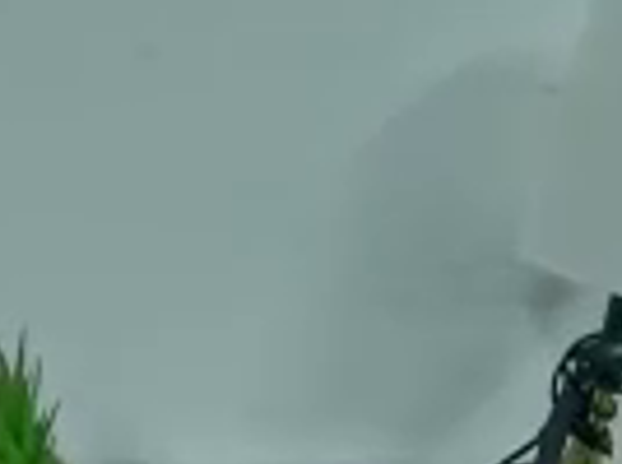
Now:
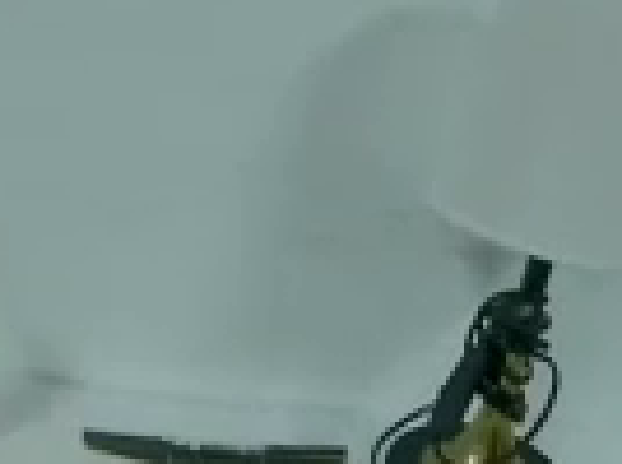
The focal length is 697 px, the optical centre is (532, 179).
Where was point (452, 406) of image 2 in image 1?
[551, 449]
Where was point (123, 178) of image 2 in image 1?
[194, 257]
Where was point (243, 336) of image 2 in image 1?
[320, 402]
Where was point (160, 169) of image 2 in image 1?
[232, 245]
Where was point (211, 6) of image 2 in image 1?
[277, 81]
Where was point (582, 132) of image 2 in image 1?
out of view
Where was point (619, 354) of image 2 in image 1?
out of view
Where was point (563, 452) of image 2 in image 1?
out of view
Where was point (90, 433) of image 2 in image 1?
out of view
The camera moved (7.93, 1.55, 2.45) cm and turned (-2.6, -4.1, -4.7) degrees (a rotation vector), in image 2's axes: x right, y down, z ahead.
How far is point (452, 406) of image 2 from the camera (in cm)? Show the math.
In image 1: (551, 449)
Lens distortion: too large to triangulate
Depth by eye ≈ 41.2 cm
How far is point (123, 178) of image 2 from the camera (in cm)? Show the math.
In image 1: (194, 257)
Lens distortion: too large to triangulate
Depth by eye ≈ 43.2 cm
